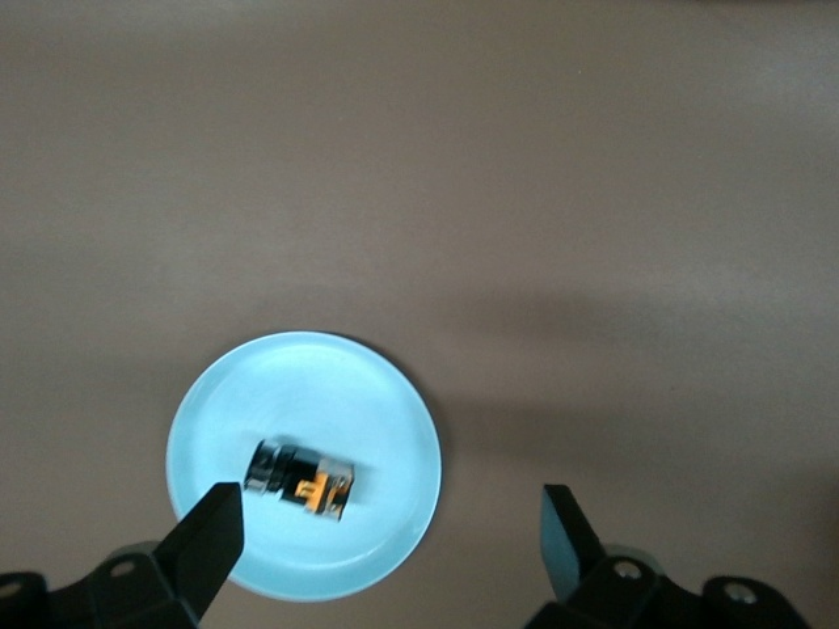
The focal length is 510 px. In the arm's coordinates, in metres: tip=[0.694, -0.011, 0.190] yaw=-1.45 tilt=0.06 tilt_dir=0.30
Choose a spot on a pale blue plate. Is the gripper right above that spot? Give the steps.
Pale blue plate: at (319, 392)
Spot straight below the gripper: (412, 406)
Offset right in the image: about -0.063 m
Offset up in the image: about 0.009 m
Image right, in the arm's axes = (cos(yaw), sin(yaw)) = (cos(-1.45), sin(-1.45)) = (0.121, -0.993)
Image up, in the arm's axes = (-sin(yaw), cos(yaw)) = (0.993, 0.121)
Move = offset right * image right + offset up * image up = -0.063 * (0.121, -0.993) + 0.009 * (0.993, 0.121) = (0.001, 0.064) m
Goal = tip + move = (0.694, -0.011) + (0.001, 0.064) = (0.695, 0.053) m
Distance to move = sqrt(0.001^2 + 0.064^2) = 0.064 m
Lined up (within 0.02 m)? 0.064 >= 0.02, so no
